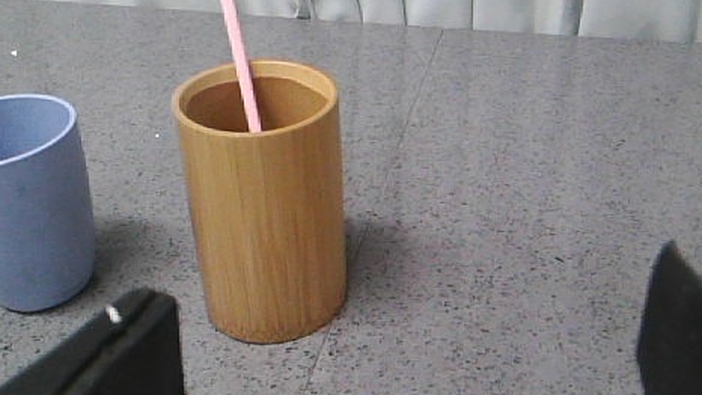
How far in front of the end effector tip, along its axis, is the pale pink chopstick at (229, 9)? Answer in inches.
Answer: Still 11.2 inches.
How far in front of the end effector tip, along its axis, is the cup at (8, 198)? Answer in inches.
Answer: Still 9.3 inches.
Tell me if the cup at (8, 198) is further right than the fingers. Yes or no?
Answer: No
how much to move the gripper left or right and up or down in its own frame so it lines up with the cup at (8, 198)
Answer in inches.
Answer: It's 7.7 inches to the left and 3.5 inches down in the gripper's frame.
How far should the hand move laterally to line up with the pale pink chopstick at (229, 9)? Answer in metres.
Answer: 0.089 metres to the left, more or less.
